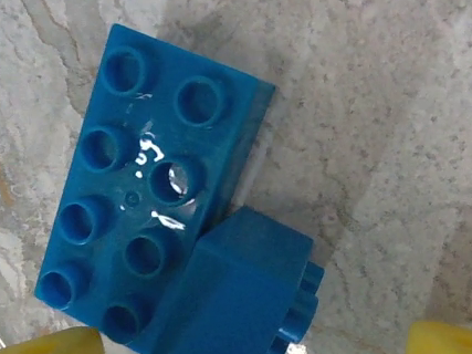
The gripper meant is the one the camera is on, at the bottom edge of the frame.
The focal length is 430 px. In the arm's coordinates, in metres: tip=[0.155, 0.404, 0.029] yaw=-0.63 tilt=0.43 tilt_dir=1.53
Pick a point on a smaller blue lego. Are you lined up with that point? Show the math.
Smaller blue lego: pixel (232, 330)
Going straight down, the gripper lands at: (255, 344)
Offset right in the picture ≈ 0.001 m
Offset up in the picture ≈ 0.012 m
Picture right, in the arm's axes = (cos(yaw), sin(yaw)) = (cos(-0.63), sin(-0.63)) = (0.808, -0.589)
Picture up, in the arm's axes = (-sin(yaw), cos(yaw)) = (0.589, 0.808)
Move = offset right × picture right + offset up × picture up = 0.001 × (0.808, -0.589) + 0.012 × (0.589, 0.808) = (0.008, 0.009) m
Goal = tip + move = (0.155, 0.404) + (0.008, 0.009) = (0.163, 0.413) m
Length of the move = √(0.008² + 0.009²) = 0.012 m
Lined up (within 0.02 m)? 0.012 < 0.02, so yes
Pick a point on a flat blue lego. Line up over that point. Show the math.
Flat blue lego: pixel (155, 193)
Going straight down, the gripper lands at: (255, 344)
Offset right in the picture ≈ -0.016 m
Offset up in the picture ≈ 0.034 m
Picture right, in the arm's axes = (cos(yaw), sin(yaw)) = (cos(-0.63), sin(-0.63)) = (0.808, -0.589)
Picture up, in the arm's axes = (-sin(yaw), cos(yaw)) = (0.589, 0.808)
Move = offset right × picture right + offset up × picture up = -0.016 × (0.808, -0.589) + 0.034 × (0.589, 0.808) = (0.007, 0.037) m
Goal = tip + move = (0.155, 0.404) + (0.007, 0.037) = (0.162, 0.441) m
Length of the move = √(0.007² + 0.037²) = 0.038 m
Lined up to begin with (within 0.02 m)? 0.038 ≥ 0.02, so no
